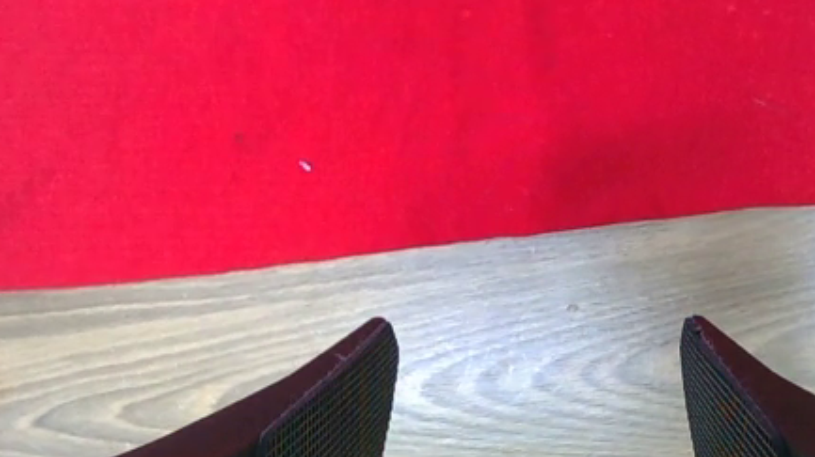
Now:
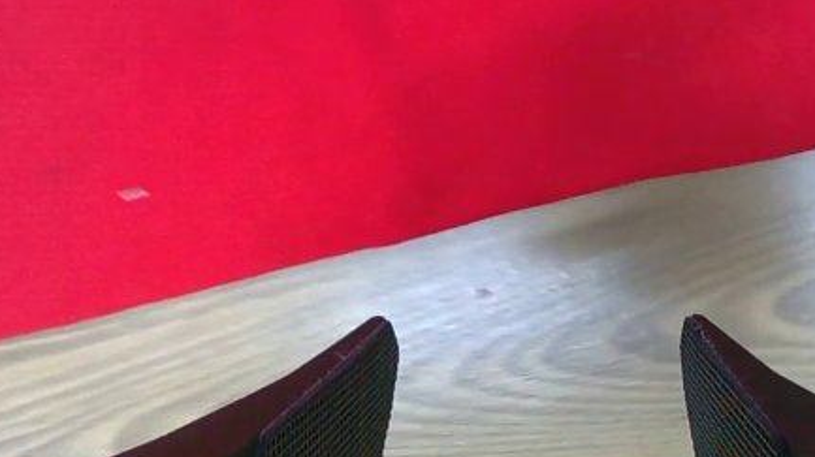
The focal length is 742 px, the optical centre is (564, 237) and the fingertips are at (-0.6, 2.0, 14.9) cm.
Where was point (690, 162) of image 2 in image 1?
[794, 197]
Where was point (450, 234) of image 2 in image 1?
[572, 236]
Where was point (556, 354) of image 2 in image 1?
[626, 370]
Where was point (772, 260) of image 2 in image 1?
out of view
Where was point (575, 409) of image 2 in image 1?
[636, 421]
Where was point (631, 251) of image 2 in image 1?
[708, 285]
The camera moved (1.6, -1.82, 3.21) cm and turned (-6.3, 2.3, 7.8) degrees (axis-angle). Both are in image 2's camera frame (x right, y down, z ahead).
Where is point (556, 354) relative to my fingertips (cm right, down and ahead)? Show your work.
Match in image 1: (626, 370)
Lens distortion: small
With the camera's turn undone = (626, 370) rotated by (6.3, -2.3, -7.8) degrees = (607, 280)
Shift in y = 280 − 354 = -74 px
Pixels from centre = 280 − 237 = 43 px
Depth = (focal length × move down − pixels from centre × move ahead) / shift = (742 × (-1.82) − 43 × 3.21) / (-74) = (-1350.44 − 138.03) / (-74) = -1488.47 / (-74) = 20.1 cm
Right of the camera = (x − centre x) × depth / focal length = (556 − 564) × 20.1 / 742 = -0.2 cm
Down from the camera = (y − centre y) × depth / focal length = (354 − 237) × 20.1 / 742 = 3.2 cm
From the fingertips = (right, down, depth) − fingertips = (-0.2, 3.2, 20.1) − (-0.6, 2.0, 14.9) = (0.4, 1.2, 5.2) cm
Between the fingers? no
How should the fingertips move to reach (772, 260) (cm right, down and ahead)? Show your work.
Match in image 1: out of view, so can't triangulate
Depth ≈ 17.9 cm
Right of the camera = (x − centre x) × depth / focal length = (772 − 564) × 17.9 / 742 = 5.0 cm
Down from the camera = (y − centre y) × depth / focal length = (260 − 237) × 17.9 / 742 = 0.6 cm
From the fingertips = (right, down, depth) − fingertips = (5.0, 0.6, 17.9) − (-0.6, 2.0, 14.9) = (5.6, -1.4, 3.0) cm
Between the fingers? no
